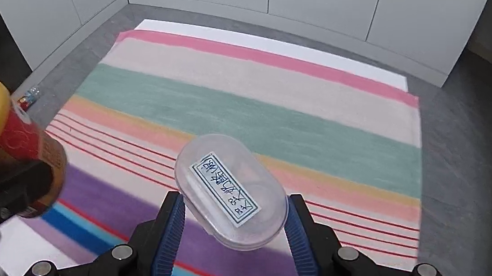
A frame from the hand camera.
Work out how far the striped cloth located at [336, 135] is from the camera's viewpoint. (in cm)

Approx. 35.8 centimetres

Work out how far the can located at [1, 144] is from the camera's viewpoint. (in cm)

Approx. 8.8 centimetres

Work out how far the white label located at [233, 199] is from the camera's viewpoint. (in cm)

Approx. 11.1 centimetres

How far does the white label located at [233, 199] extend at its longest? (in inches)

Approx. 1.3 inches

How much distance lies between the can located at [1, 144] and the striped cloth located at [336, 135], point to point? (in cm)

Approx. 36.2 centimetres

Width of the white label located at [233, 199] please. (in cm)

Approx. 1.2 centimetres

